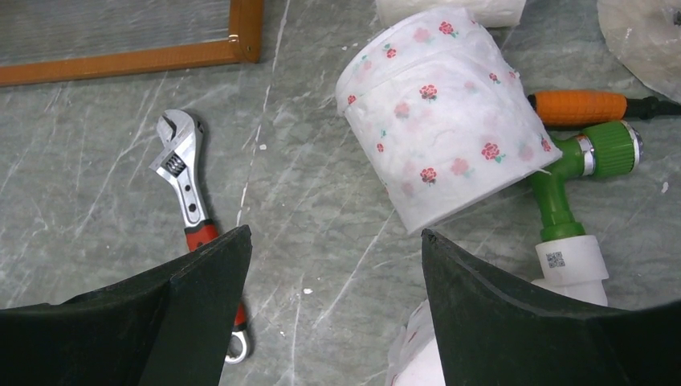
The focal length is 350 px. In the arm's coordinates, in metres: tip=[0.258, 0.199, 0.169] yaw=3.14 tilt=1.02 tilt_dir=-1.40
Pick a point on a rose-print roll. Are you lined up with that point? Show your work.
Rose-print roll: at (436, 108)
Where the gripper would land if it went straight down: (392, 235)
Gap right in the picture ≈ 0.043 m
Gap up in the picture ≈ 0.071 m
Picture right, in the arm's axes = (cos(yaw), sin(yaw)) = (cos(3.14), sin(3.14)) = (-1.000, 0.002)
Picture up, in the arm's axes = (-sin(yaw), cos(yaw)) = (-0.002, -1.000)
Move = gap right × picture right + gap up × picture up = 0.043 × (-1.000, 0.002) + 0.071 × (-0.002, -1.000) = (-0.043, -0.071) m
New position = tip + move = (0.258, 0.199) + (-0.043, -0.071) = (0.215, 0.128) m
Length of the move = √((-0.043)² + (-0.071)²) = 0.083 m
Lined up (within 0.02 m)? 0.083 ≥ 0.02, so no
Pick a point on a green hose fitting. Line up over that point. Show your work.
Green hose fitting: at (604, 150)
Where the gripper would land if it went straight down: (392, 235)
Gap right in the picture ≈ 0.151 m
Gap up in the picture ≈ 0.056 m
Picture right, in the arm's axes = (cos(yaw), sin(yaw)) = (cos(3.14), sin(3.14)) = (-1.000, 0.002)
Picture up, in the arm's axes = (-sin(yaw), cos(yaw)) = (-0.002, -1.000)
Move = gap right × picture right + gap up × picture up = 0.151 × (-1.000, 0.002) + 0.056 × (-0.002, -1.000) = (-0.151, -0.056) m
New position = tip + move = (0.258, 0.199) + (-0.151, -0.056) = (0.107, 0.143) m
Length of the move = √((-0.151)² + (-0.056)²) = 0.161 m
Already lined up (within 0.02 m)? 0.161 ≥ 0.02, so no
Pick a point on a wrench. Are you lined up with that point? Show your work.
Wrench: at (178, 126)
Where the gripper would land if it went straight down: (392, 235)
Gap right in the picture ≈ -0.210 m
Gap up in the picture ≈ 0.108 m
Picture right, in the arm's axes = (cos(yaw), sin(yaw)) = (cos(3.14), sin(3.14)) = (-1.000, 0.002)
Picture up, in the arm's axes = (-sin(yaw), cos(yaw)) = (-0.002, -1.000)
Move = gap right × picture right + gap up × picture up = -0.210 × (-1.000, 0.002) + 0.108 × (-0.002, -1.000) = (0.210, -0.108) m
New position = tip + move = (0.258, 0.199) + (0.210, -0.108) = (0.468, 0.091) m
Length of the move = √(0.210² + (-0.108)²) = 0.236 m
Lined up (within 0.02 m)? 0.236 ≥ 0.02, so no
